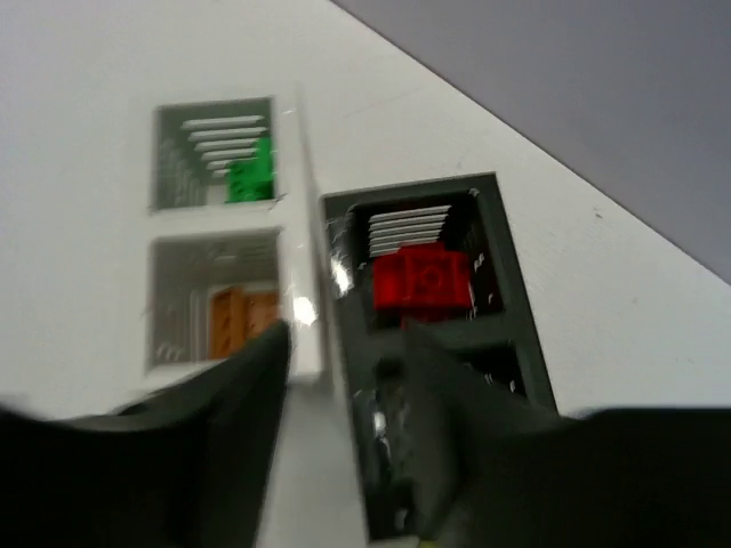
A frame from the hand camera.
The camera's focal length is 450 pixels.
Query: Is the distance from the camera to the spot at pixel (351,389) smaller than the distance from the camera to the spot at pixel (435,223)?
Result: yes
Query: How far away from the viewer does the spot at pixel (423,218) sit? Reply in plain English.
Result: Maybe 28.6 cm.
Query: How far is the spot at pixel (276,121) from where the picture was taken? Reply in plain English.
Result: 28.0 cm.
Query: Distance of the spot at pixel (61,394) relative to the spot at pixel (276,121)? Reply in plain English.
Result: It comes to 28.0 cm.
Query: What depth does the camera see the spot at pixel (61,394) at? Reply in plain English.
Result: That's 35.6 cm.
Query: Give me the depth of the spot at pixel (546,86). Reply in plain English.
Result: I'd say 37.0 cm.
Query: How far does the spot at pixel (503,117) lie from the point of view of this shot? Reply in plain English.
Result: Roughly 43.0 cm.
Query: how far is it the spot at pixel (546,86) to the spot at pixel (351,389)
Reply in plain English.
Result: That's roughly 30.3 cm.
